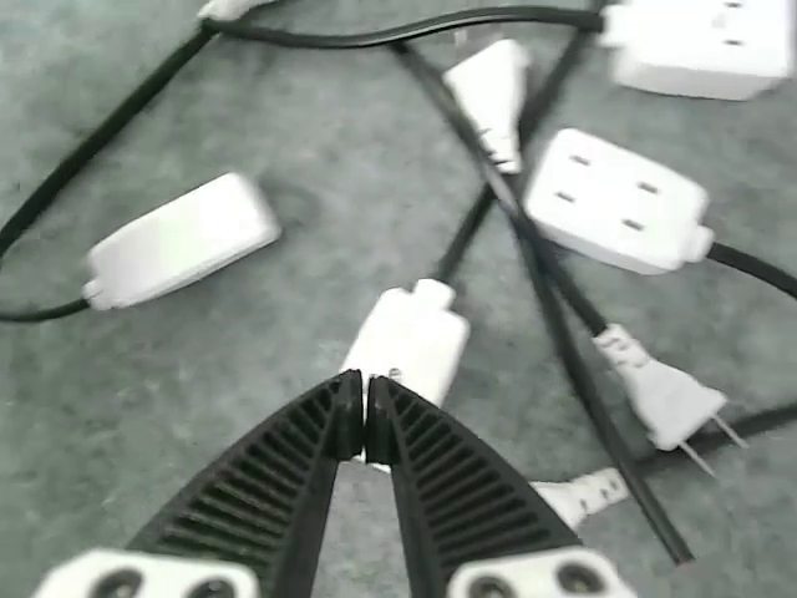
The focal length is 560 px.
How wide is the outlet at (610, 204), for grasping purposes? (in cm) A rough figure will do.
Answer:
approximately 3 cm
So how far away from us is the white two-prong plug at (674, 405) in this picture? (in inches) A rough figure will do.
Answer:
approximately 7 in
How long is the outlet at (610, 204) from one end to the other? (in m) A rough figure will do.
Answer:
approximately 0.06 m
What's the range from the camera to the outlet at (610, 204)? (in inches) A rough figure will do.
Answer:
approximately 7 in
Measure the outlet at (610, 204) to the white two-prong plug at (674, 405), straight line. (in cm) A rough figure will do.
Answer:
approximately 6 cm
